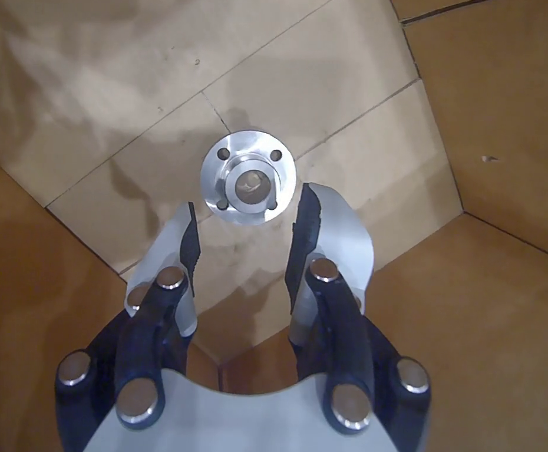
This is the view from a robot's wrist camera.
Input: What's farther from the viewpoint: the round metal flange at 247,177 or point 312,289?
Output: The round metal flange at 247,177, it's more distant.
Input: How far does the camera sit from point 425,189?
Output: Estimated at 21.3 centimeters.
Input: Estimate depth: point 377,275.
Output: That's 23.1 centimeters.
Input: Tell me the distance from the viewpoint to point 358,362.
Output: Point 358,362 sits about 6.8 centimeters away.
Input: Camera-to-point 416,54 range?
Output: 16.7 centimeters from the camera.
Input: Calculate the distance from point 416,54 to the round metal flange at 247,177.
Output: That's roughly 12.7 centimeters.
